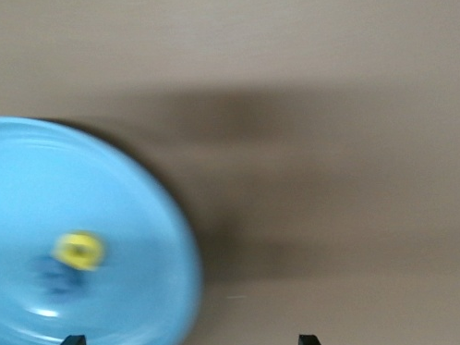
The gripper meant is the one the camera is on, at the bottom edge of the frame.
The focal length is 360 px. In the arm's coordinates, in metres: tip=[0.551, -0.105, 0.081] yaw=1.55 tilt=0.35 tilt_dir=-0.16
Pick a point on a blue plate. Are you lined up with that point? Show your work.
Blue plate: pixel (8, 185)
Going straight down, the gripper lands at: (207, 244)
Offset right in the image ≈ -0.126 m
Offset up in the image ≈ 0.045 m
Image right, in the arm's axes = (cos(yaw), sin(yaw)) = (cos(1.55), sin(1.55)) = (0.021, 1.000)
Image up, in the arm's axes = (-sin(yaw), cos(yaw)) = (-1.000, 0.021)
Move = offset right × image right + offset up × image up = -0.126 × (0.021, 1.000) + 0.045 × (-1.000, 0.021) = (-0.048, -0.125) m
New position = tip + move = (0.551, -0.105) + (-0.048, -0.125) = (0.503, -0.230) m
Distance to move = √((-0.048)² + (-0.125)²) = 0.134 m
Lined up (within 0.02 m)? 0.134 ≥ 0.02, so no
